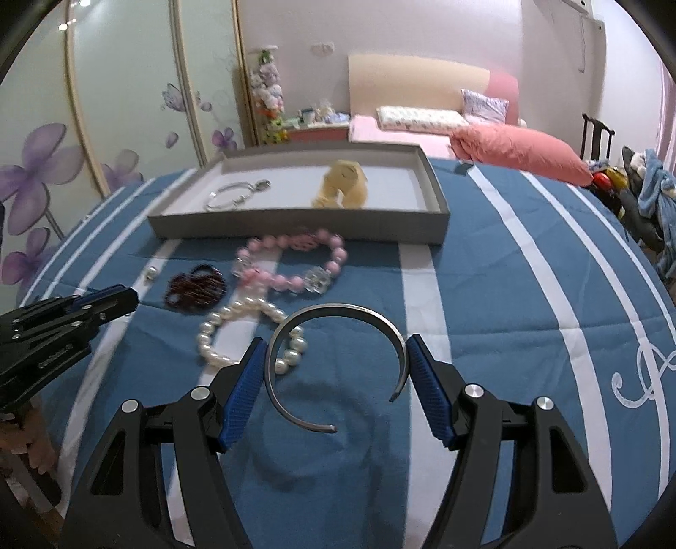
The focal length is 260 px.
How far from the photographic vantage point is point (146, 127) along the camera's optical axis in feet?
2.896

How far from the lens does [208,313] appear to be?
7.28 inches

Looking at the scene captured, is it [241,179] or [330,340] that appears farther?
[241,179]

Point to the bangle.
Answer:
[338, 362]

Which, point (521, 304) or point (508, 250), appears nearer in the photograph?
point (521, 304)

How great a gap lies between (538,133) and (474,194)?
1.233m

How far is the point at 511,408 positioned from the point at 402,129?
6.025 ft

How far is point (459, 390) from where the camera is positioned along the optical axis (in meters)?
0.070

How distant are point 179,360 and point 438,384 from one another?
0.168 m

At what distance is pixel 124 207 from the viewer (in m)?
0.377

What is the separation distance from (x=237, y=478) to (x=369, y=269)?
0.177 m

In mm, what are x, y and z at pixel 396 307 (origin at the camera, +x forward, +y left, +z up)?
(180, -41, -24)

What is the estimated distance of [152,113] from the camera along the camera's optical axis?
894 millimetres

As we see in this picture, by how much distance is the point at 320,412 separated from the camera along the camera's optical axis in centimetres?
13.1

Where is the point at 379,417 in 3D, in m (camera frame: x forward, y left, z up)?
(0.126, -0.023, -0.079)

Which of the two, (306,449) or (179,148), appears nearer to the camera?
(306,449)

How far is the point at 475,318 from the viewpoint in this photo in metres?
0.167

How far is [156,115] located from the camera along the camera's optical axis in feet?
3.041
